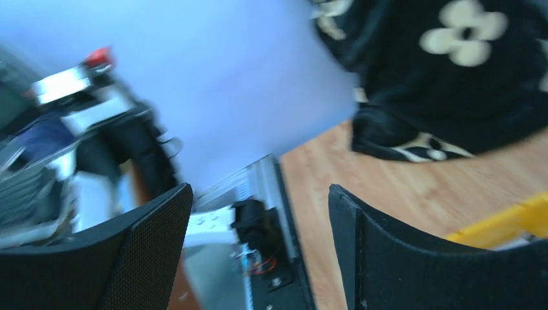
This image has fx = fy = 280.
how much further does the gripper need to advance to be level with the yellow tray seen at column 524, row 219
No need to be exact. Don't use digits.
Ninety-eight millimetres

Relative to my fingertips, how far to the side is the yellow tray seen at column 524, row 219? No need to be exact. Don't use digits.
Three hundred fifty-nine millimetres right

